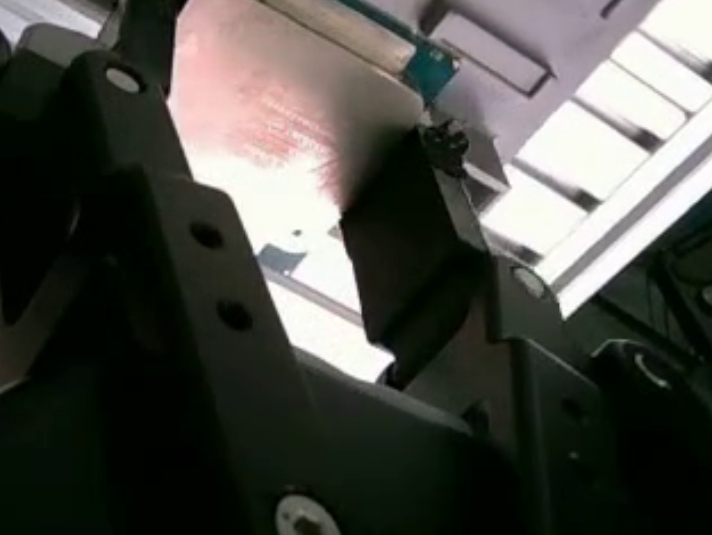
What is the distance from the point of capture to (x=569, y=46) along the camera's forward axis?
1.275 feet

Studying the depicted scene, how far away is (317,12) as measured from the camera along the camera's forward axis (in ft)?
0.446

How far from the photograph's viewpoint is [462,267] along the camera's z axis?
13.6cm

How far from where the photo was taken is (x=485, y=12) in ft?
1.230

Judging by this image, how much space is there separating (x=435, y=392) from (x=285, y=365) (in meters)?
0.042

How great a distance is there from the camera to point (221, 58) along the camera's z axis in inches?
5.36

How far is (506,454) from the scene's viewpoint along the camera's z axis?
0.092m

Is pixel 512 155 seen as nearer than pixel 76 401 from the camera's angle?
No

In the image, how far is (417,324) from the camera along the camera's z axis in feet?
0.459

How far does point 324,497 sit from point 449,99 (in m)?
0.346

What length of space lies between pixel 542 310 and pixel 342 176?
4.6 cm

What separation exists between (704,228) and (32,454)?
1457 millimetres

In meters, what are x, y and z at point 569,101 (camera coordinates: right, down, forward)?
(0.094, -0.075, 0.416)

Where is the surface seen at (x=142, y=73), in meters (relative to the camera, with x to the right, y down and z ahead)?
(-0.027, -0.025, 0.112)

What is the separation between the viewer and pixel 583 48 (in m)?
0.390

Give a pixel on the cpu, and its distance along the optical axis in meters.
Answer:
(292,101), 0.143 meters

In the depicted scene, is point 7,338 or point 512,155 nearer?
point 7,338

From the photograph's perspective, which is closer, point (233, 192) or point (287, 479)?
point (287, 479)
